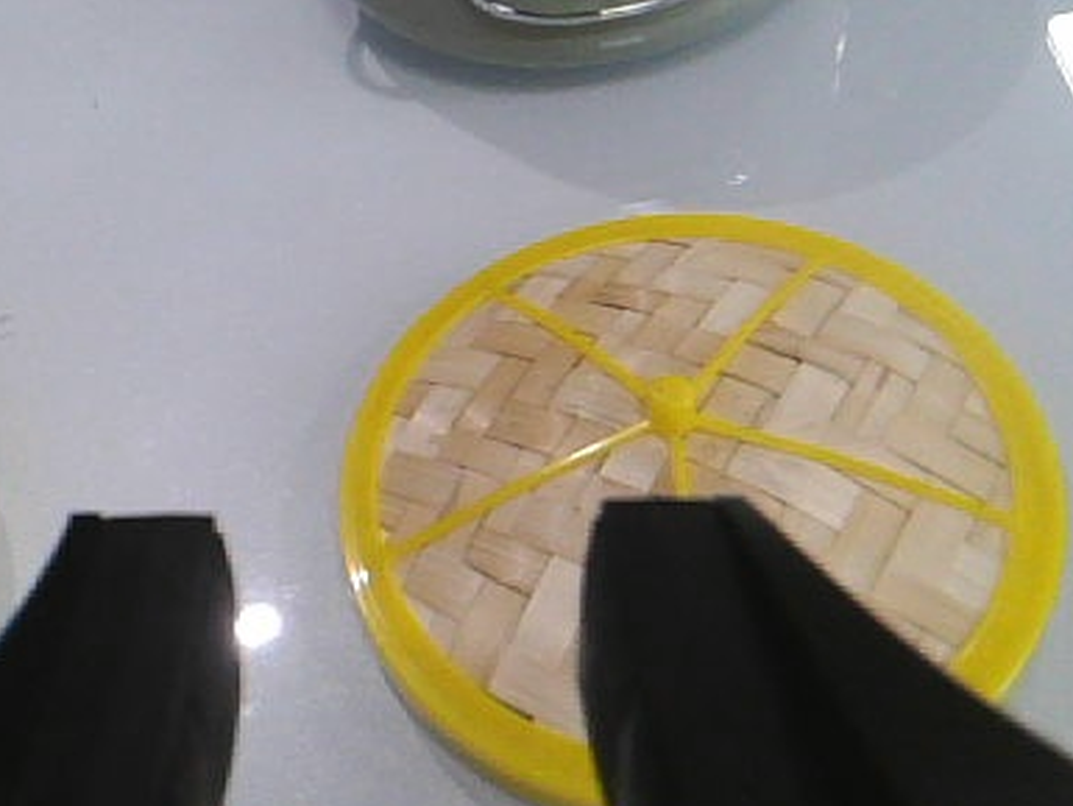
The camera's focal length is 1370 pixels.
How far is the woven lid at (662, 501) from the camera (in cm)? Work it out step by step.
Real size: about 21.9 cm
Opposite edges: (357, 597), (1028, 388)
Apparent size = sqrt((1028 - 357)^2 + (597 - 388)^2) = 703 px
Depth = focal length * real size / apparent size = 1370 * 21.9 / 703 = 42.7 cm
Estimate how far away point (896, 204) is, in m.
0.522
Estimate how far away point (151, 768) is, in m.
0.078
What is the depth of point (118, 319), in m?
0.551
